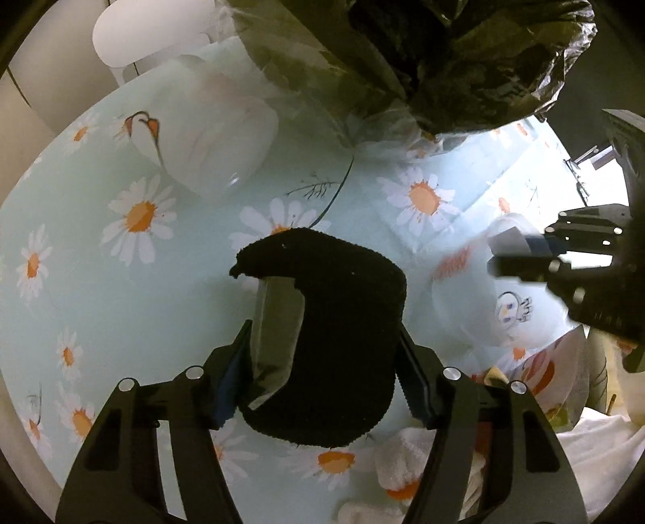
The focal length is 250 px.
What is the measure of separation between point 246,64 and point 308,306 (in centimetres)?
23.4

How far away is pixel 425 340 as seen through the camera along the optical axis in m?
0.141

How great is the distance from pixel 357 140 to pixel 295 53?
0.205 ft

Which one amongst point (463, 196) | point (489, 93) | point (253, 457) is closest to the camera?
point (489, 93)

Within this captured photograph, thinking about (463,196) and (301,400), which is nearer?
(301,400)

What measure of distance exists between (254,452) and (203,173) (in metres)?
0.155

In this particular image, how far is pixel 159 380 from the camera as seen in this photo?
0.107 meters

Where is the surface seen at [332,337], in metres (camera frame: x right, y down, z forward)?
(0.004, 0.028, 0.090)

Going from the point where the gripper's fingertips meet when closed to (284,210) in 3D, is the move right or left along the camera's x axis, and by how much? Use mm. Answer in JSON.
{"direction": "left", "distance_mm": 22}

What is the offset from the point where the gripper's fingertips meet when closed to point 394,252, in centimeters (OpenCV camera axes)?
(4.6, -4.1, 2.1)

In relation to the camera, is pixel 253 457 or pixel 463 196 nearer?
pixel 253 457

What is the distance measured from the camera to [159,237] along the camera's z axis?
0.126 metres

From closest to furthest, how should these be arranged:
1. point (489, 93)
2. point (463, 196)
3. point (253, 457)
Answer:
point (489, 93) → point (253, 457) → point (463, 196)

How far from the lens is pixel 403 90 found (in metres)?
0.078

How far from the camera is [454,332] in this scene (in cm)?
14.2

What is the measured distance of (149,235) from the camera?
0.125 m

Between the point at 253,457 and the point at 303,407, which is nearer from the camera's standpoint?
the point at 303,407

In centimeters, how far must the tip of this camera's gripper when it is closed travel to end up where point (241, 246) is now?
6.3

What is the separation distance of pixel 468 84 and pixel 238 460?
0.217m

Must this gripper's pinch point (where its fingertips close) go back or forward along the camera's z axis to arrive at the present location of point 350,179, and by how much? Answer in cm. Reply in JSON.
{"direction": "forward", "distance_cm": 2.8}

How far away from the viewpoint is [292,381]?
0.085m

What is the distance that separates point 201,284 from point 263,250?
55 mm

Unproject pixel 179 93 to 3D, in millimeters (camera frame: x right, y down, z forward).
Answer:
(-70, -84, 87)

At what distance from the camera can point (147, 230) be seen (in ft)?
0.410

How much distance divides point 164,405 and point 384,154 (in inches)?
6.99

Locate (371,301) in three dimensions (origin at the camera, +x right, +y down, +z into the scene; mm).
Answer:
(19, 15, 95)

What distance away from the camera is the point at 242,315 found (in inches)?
4.95
